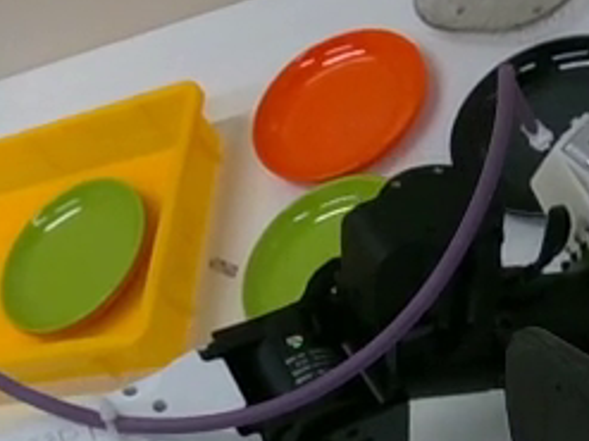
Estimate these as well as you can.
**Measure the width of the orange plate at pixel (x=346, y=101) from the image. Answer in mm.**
About 151 mm.

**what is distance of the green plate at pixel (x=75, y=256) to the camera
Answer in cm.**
Around 79.5 cm.

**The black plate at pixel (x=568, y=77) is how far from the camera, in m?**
I'd estimate 0.653 m.

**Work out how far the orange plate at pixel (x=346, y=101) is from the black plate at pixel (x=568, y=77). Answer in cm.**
Best guess: 17.7 cm.

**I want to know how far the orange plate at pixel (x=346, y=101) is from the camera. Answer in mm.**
Approximately 752 mm.

